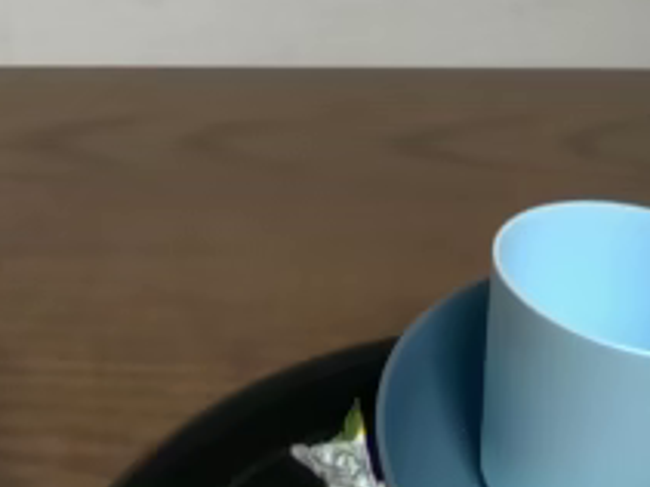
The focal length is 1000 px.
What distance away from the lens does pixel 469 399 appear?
343 millimetres

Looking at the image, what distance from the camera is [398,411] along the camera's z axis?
308 millimetres

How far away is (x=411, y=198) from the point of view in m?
0.501

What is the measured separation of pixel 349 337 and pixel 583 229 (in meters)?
0.119

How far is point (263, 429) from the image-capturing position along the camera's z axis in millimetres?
333

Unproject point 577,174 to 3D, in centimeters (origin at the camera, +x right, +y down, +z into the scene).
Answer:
(12.6, -3.6, 53.8)

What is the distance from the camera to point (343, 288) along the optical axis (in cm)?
43.1

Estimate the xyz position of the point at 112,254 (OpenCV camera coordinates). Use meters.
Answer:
(-0.094, 0.005, 0.433)

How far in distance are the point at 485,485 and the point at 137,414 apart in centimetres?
11.9

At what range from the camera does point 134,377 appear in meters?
0.368

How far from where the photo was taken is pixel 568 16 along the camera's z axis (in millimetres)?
635

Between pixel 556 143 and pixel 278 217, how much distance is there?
17.6 cm

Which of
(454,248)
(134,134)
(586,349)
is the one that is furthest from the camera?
(134,134)

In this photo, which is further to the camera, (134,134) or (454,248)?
(134,134)

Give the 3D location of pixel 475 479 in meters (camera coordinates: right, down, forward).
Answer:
(0.046, 0.074, 0.328)

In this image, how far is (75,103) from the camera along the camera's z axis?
1.820ft

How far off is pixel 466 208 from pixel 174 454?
0.234 meters

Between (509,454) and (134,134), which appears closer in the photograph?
(509,454)

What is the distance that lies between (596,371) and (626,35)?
42.7 cm

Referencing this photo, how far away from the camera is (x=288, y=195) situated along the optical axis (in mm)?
490

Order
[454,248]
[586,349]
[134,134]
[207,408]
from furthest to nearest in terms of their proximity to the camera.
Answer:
[134,134] → [454,248] → [207,408] → [586,349]

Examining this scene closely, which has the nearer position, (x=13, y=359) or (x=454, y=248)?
(x=13, y=359)

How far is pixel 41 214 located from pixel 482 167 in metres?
0.226
